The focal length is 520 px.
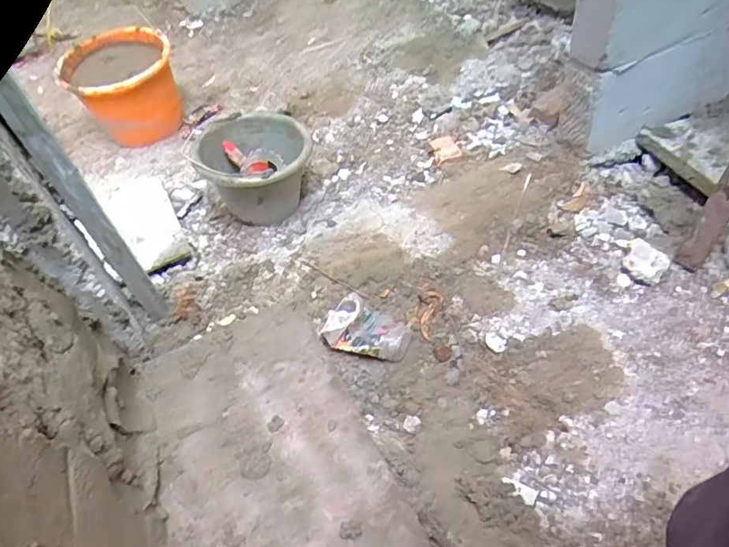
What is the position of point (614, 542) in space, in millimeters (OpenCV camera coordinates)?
(325, 351, 669)

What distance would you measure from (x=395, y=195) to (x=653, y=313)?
21.59 inches

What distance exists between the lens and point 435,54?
1.573m

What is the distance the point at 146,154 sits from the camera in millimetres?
1380

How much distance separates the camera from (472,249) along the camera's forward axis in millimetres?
1019

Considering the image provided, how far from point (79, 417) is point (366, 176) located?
771 mm

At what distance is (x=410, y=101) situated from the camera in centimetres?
142.3

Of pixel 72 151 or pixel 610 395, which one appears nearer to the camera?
pixel 610 395

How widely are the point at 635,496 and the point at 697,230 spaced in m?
0.456

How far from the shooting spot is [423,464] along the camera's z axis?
747mm

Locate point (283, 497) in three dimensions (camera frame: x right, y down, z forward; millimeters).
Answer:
(-109, 303, 704)

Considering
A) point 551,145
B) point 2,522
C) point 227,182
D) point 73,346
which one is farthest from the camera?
point 551,145

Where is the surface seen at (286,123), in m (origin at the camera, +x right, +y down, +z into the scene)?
(-0.177, -0.343, 1.202)

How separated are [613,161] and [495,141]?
0.981 feet

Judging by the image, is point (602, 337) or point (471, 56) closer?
point (602, 337)

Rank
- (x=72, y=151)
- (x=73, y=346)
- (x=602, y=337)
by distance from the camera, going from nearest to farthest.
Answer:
(x=73, y=346), (x=602, y=337), (x=72, y=151)

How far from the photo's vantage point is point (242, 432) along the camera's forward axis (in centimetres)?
77.7

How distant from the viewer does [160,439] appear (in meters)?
0.782

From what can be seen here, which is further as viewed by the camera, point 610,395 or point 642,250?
point 642,250

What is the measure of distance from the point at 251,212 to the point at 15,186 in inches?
20.29

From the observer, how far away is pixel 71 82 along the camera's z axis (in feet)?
4.330

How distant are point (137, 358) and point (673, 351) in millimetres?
879

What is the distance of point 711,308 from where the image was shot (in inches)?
34.07
